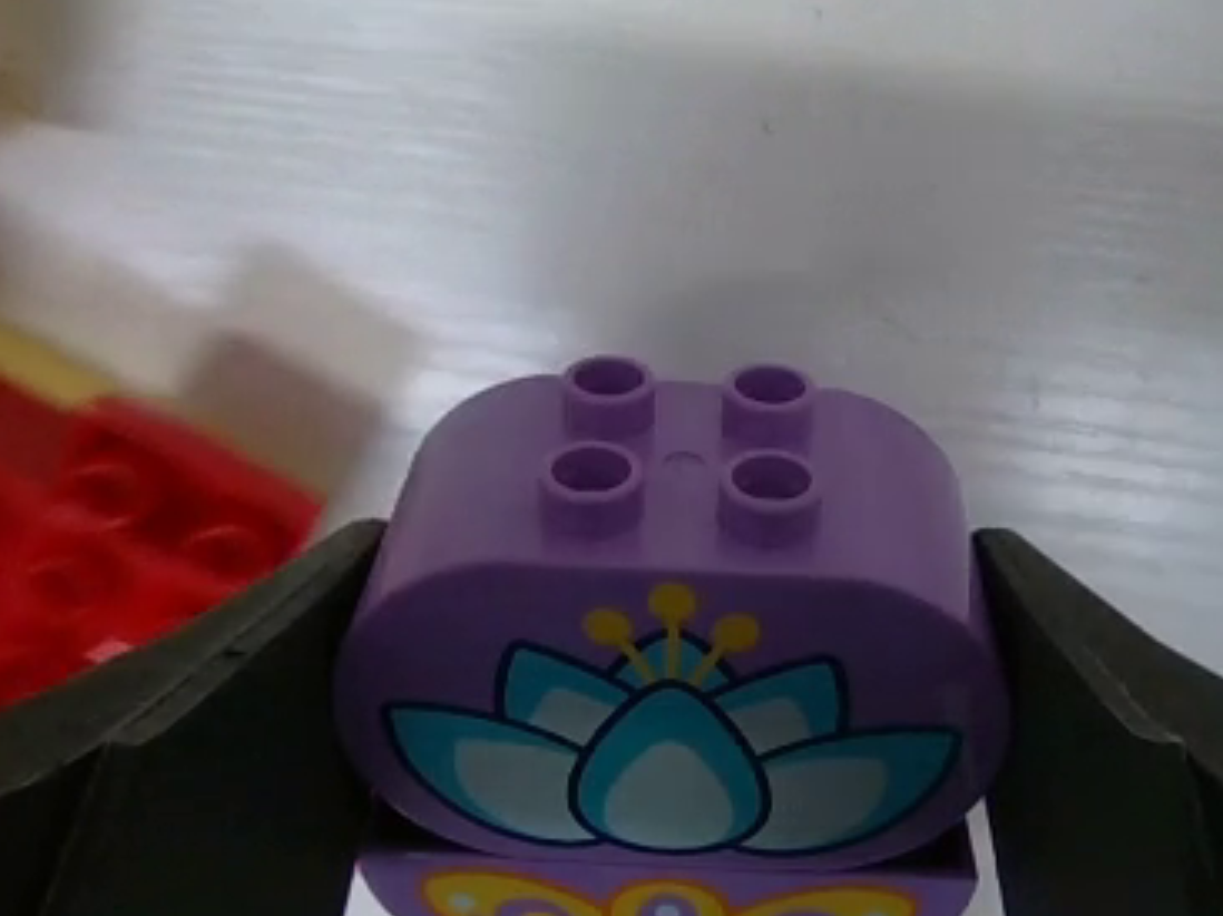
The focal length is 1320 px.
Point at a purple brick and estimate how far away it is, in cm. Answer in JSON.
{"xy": [669, 623], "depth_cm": 11.3}
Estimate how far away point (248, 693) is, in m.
0.101
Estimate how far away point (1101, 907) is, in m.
0.092
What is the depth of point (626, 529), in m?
0.114
